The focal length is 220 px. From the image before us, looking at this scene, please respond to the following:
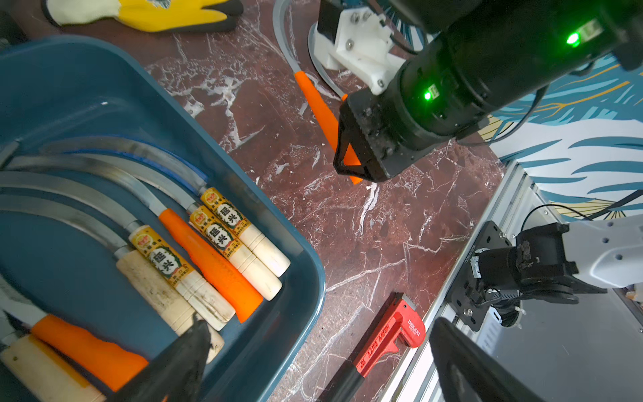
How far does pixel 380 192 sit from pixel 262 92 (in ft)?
0.80

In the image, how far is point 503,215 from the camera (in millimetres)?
481

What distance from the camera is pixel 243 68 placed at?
35.5 cm

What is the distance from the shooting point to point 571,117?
0.45m

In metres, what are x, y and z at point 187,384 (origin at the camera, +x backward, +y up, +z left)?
(-0.080, -0.061, 0.047)

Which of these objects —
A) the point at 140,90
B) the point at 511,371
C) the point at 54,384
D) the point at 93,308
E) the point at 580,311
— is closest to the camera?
the point at 54,384

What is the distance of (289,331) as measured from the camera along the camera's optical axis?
22.7cm

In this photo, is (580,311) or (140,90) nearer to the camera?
(140,90)

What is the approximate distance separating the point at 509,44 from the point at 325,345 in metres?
0.31

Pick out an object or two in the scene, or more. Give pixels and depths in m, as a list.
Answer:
- tray [86,80]: 0.238 m
- sickles [209,257]: 0.247 m

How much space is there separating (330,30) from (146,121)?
9.41 inches

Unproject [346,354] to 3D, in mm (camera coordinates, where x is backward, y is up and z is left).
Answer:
(-290, -186, -34)

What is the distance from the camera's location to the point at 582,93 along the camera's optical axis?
421 millimetres

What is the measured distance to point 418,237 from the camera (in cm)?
38.6

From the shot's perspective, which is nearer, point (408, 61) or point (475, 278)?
point (408, 61)

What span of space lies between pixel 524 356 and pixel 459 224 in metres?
0.23

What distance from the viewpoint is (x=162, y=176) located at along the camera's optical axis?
25.9 centimetres

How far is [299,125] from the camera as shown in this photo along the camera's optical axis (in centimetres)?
36.3
